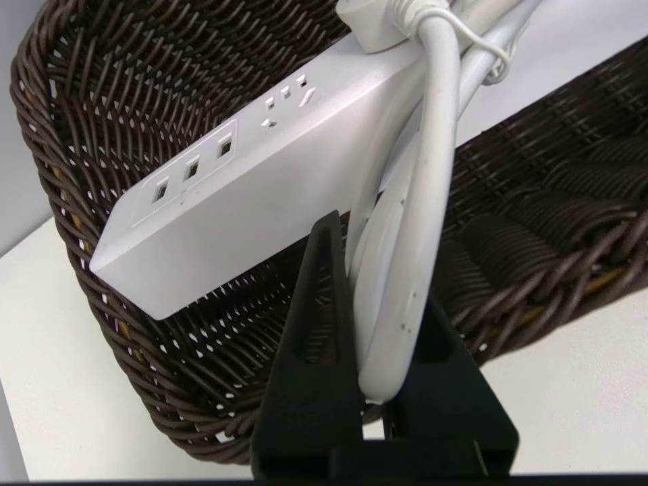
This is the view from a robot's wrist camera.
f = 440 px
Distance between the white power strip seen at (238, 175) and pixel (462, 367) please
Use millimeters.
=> 101
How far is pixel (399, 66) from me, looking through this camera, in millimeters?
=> 146
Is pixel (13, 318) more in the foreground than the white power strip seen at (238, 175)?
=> Nope
